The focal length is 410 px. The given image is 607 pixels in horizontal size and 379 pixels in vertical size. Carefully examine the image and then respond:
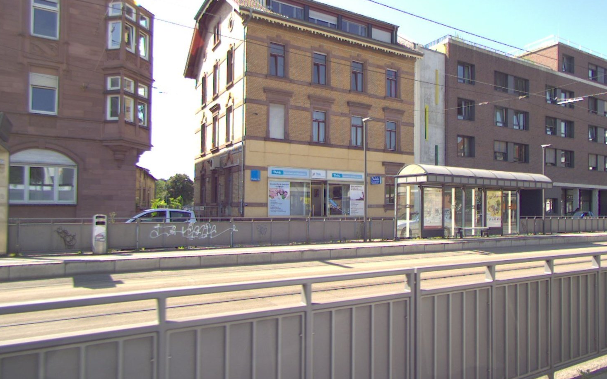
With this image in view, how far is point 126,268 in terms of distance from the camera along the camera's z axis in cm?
988

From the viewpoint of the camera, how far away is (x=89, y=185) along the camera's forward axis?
20.2m

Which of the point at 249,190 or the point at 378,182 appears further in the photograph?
the point at 378,182

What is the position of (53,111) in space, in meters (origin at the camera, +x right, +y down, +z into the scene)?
(-11.81, -3.56, 19.81)

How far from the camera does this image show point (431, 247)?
14.8 metres

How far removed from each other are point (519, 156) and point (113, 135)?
33.9 metres

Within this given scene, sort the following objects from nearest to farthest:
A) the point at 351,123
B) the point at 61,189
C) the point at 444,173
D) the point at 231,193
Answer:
the point at 444,173 → the point at 61,189 → the point at 231,193 → the point at 351,123

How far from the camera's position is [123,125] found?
20.5m

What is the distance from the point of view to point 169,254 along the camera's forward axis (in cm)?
1038

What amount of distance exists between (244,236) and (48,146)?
12.0 m

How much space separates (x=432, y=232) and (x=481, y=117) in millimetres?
20251

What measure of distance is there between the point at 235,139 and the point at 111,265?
16140 mm

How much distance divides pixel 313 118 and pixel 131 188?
39.1ft

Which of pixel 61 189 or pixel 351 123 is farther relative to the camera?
pixel 351 123

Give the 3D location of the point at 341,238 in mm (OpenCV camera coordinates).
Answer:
(1429, 1780, 15286)

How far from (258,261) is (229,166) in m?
15.7

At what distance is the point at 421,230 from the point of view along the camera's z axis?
57.3 feet

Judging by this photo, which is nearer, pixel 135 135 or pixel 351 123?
pixel 135 135

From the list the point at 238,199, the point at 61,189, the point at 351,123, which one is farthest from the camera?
the point at 351,123

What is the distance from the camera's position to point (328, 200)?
97.3ft

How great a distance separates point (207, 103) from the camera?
31.1 meters

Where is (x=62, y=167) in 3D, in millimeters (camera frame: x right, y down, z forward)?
(-11521, -994, 20010)

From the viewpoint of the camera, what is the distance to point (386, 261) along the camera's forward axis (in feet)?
37.1
